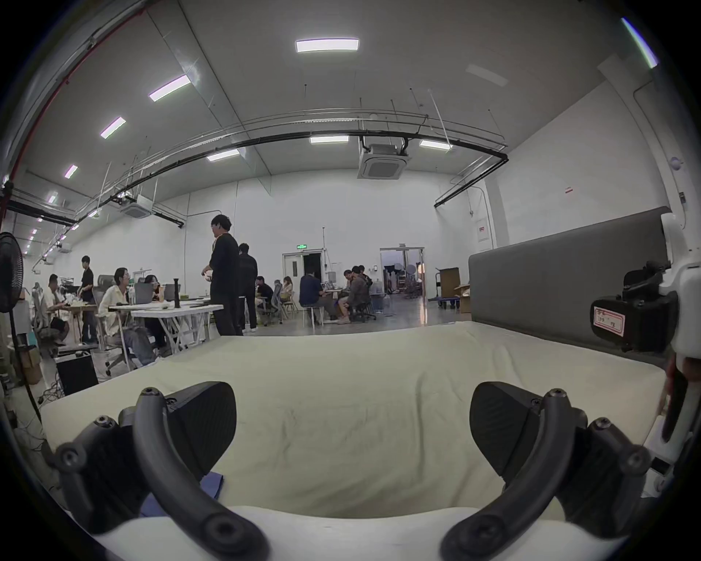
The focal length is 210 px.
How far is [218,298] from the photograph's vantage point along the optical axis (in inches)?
75.94

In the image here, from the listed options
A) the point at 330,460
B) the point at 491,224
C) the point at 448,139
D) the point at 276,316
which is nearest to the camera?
the point at 330,460

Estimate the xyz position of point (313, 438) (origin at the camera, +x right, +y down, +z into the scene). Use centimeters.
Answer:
(-8.3, 34.7, 37.1)

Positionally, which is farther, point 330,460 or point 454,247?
point 454,247

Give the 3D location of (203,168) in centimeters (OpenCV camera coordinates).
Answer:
(-532.4, -407.5, 558.2)

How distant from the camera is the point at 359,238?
7.343m

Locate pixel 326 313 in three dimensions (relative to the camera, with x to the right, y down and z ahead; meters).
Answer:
(-0.552, 0.709, 4.578)

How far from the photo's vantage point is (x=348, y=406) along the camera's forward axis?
510 mm

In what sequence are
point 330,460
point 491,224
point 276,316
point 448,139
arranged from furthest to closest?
point 491,224, point 276,316, point 448,139, point 330,460

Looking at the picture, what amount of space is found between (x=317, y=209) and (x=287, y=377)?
725.1 cm

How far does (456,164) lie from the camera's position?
21.937ft

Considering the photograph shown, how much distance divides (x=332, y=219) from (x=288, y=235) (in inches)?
66.64

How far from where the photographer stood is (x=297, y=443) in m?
0.349

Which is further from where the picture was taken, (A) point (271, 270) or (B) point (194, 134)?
(A) point (271, 270)

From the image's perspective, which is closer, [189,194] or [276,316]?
[276,316]

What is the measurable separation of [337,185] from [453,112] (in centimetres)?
481.2

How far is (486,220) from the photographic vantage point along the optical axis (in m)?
6.762

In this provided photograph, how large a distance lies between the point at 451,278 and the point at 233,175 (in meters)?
8.429

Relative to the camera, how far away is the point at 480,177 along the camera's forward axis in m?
4.791

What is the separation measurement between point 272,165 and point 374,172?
4444mm

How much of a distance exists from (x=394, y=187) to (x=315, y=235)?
361.3 cm

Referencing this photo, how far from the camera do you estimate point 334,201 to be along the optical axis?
731.0cm

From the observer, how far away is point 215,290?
192.9 cm
